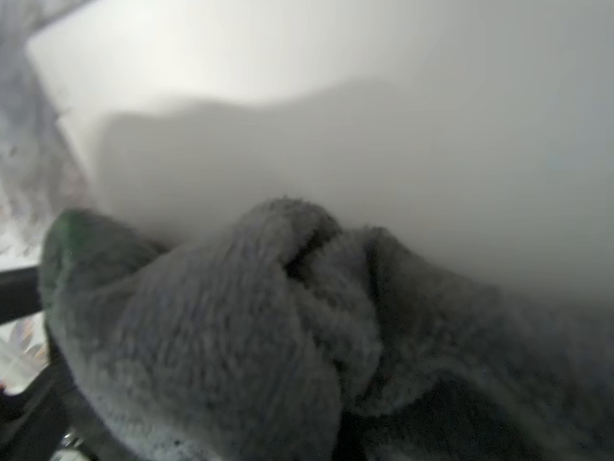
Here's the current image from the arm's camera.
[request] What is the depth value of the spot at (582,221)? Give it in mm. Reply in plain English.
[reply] In this image, the depth of the spot at (582,221) is roughly 57 mm.
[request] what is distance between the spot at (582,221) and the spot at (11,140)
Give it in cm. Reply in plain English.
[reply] The straight-line distance between the spot at (582,221) and the spot at (11,140) is 17.4 cm.
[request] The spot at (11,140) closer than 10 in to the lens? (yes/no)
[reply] yes
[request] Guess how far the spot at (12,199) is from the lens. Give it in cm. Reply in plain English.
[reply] In this image, the depth of the spot at (12,199) is roughly 14.2 cm.
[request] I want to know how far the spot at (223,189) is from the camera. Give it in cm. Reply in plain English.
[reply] Looking through the camera, the spot at (223,189) is about 8.1 cm away.
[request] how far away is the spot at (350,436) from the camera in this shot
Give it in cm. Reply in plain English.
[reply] The camera sees the spot at (350,436) at a depth of 7.8 cm.
